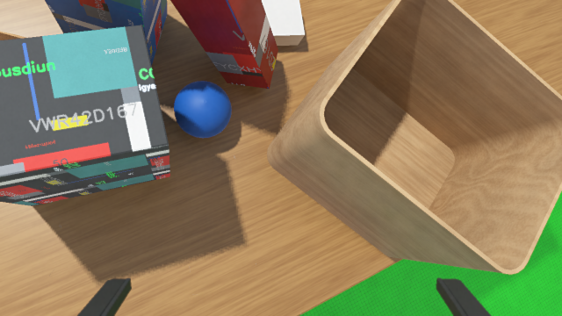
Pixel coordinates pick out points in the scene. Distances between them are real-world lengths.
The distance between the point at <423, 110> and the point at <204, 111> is 253 millimetres.
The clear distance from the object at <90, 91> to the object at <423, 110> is 104 millimetres.
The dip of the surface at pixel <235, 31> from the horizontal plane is 90°.
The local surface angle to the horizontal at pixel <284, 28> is 0°.
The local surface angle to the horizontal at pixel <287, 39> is 88°.
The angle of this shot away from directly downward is 17°.
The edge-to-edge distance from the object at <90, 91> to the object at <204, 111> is 16 millimetres.
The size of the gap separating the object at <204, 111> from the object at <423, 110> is 51 millimetres.
